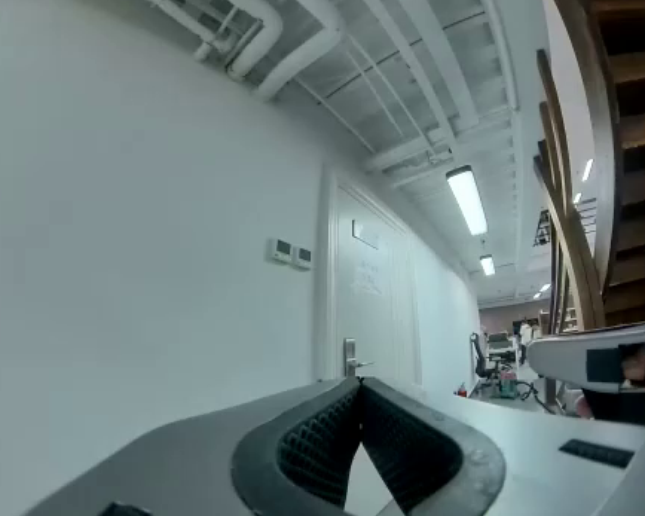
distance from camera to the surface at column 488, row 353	3.7 m
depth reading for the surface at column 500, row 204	2.2 m
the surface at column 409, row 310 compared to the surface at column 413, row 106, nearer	the surface at column 413, row 106
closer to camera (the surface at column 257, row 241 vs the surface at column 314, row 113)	the surface at column 257, row 241
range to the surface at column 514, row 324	3.7 m
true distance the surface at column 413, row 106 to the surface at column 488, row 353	4.8 m
